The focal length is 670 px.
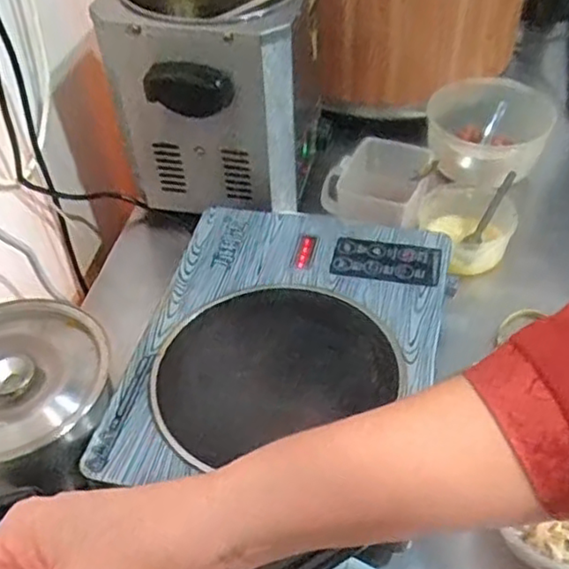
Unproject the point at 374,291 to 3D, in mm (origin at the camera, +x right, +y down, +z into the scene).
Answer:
(93, 8, 686)

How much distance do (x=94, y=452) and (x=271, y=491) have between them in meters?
0.359

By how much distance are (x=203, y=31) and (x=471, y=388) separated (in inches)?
21.87

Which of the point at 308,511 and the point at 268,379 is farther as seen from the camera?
the point at 268,379

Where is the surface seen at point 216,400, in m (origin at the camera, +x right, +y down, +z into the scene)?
(-0.061, 0.104, 0.595)

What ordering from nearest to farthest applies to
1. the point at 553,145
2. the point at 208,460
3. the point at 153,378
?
1. the point at 208,460
2. the point at 153,378
3. the point at 553,145

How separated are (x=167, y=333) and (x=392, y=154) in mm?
383

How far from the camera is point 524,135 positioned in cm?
102.4

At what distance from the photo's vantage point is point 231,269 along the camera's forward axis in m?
0.733

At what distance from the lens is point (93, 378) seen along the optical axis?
61.6 cm

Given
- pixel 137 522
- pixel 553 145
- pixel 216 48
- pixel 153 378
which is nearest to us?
pixel 137 522

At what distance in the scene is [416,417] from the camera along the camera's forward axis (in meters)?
0.270

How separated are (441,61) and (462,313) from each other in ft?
1.631

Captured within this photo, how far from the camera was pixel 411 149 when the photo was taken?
85.2cm

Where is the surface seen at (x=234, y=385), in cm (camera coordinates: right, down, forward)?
(-4.6, 9.2, 60.7)

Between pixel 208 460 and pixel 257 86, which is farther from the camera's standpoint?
pixel 257 86

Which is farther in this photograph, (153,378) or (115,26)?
(115,26)

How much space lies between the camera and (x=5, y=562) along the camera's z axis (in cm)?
25.5

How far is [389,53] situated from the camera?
105.2 centimetres

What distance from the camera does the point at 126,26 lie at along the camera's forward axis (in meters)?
0.737

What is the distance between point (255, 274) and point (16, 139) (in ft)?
1.004

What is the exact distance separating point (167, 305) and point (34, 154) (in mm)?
270

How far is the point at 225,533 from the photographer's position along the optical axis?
0.247 meters
